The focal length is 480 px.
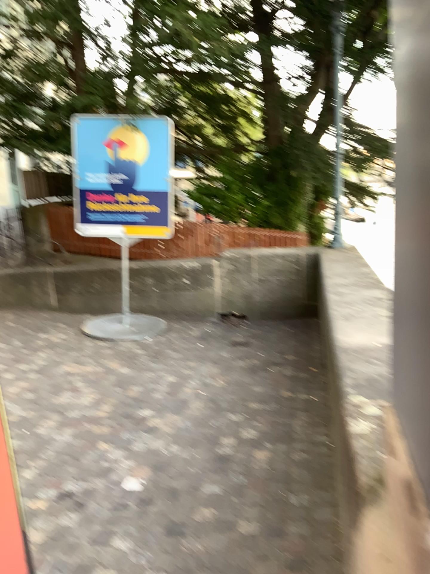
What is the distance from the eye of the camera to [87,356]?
180 inches

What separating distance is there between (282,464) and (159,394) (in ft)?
4.31

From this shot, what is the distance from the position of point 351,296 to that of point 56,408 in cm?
220

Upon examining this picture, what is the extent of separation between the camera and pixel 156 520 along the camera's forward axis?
2166mm

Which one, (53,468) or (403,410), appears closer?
(403,410)

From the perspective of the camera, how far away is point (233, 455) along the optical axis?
2.68 meters

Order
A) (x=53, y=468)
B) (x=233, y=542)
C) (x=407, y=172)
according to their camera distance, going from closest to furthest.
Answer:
(x=407, y=172), (x=233, y=542), (x=53, y=468)

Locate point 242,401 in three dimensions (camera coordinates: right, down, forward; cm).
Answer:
(18, 82, 340)

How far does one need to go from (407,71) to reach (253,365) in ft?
11.4

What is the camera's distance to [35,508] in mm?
2277

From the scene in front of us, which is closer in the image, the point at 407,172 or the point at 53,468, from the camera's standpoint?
the point at 407,172

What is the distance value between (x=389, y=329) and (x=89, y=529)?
1.71m

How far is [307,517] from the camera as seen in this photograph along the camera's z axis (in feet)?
6.92

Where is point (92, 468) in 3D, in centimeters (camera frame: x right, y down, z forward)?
(-67, 99, 261)

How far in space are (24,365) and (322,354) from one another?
106 inches

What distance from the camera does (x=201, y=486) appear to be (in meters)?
2.41

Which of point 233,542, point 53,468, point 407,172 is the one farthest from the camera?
point 53,468

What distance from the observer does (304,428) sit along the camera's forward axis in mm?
2934

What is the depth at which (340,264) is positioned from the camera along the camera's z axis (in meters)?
4.39

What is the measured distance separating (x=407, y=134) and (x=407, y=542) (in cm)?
75

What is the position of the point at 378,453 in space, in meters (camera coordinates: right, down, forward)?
(0.42, 0.43, 1.23)

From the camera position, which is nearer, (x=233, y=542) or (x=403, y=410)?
(x=403, y=410)

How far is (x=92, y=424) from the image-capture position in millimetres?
3145
